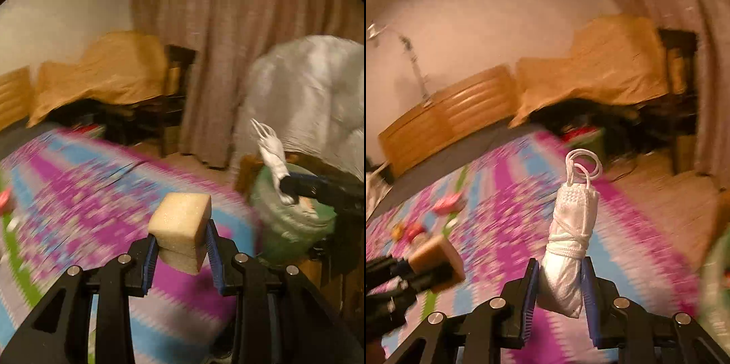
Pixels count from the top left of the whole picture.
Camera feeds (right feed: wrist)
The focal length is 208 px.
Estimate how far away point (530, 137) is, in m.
1.011
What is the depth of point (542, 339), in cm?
22.9
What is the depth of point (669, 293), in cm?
23.5
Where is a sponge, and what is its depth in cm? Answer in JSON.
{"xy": [435, 257], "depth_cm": 15.8}
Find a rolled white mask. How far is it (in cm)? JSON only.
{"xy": [571, 247], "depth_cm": 11.7}
